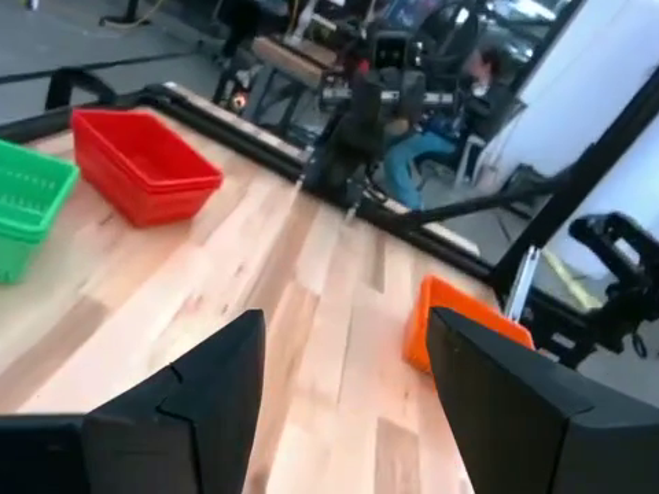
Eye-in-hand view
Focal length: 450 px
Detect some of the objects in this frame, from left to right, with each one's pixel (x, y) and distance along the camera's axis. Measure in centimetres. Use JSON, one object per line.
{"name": "red plastic basket", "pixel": [144, 169], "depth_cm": 58.3}
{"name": "orange plastic basket", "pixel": [434, 291], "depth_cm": 57.7}

